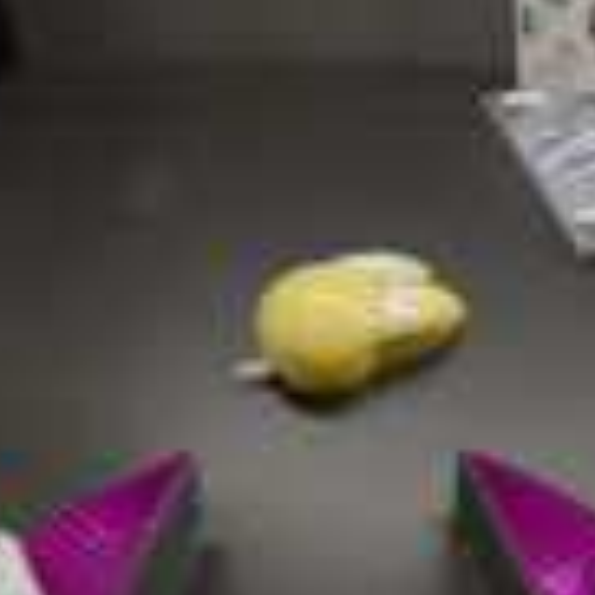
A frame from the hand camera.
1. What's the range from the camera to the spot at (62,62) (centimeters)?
72.6 cm
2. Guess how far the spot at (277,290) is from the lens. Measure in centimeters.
26.0 cm
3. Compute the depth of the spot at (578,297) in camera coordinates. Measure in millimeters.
278 mm
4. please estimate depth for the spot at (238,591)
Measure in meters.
0.183 m
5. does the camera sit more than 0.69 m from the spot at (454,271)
no
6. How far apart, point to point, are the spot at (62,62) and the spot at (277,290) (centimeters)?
66.2 cm
